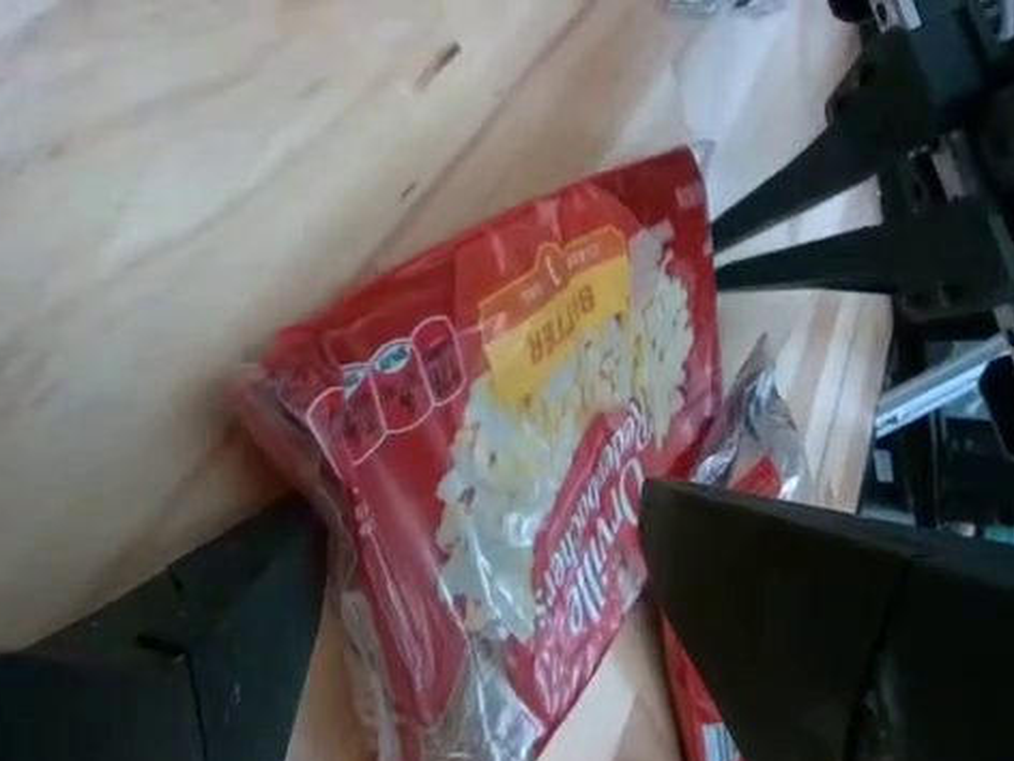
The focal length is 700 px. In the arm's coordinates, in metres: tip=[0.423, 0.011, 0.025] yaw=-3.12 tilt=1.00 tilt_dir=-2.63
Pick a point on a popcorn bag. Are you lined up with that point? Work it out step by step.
Popcorn bag: pixel (471, 405)
Spot straight below the gripper: (451, 513)
Offset right in the picture ≈ 0.006 m
Offset up in the picture ≈ 0.018 m
Picture right, in the arm's axes = (cos(yaw), sin(yaw)) = (cos(-3.12), sin(-3.12)) = (-1.000, -0.022)
Picture up, in the arm's axes = (-sin(yaw), cos(yaw)) = (0.022, -1.000)
Move = offset right × picture right + offset up × picture up = 0.006 × (-1.000, -0.022) + 0.018 × (0.022, -1.000) = (-0.006, -0.018) m
Target = tip + move = (0.423, 0.011) + (-0.006, -0.018) = (0.417, -0.007) m
Length of the move = √((-0.006)² + (-0.018)²) = 0.019 m
Lined up (within 0.02 m)? 0.019 < 0.02, so yes
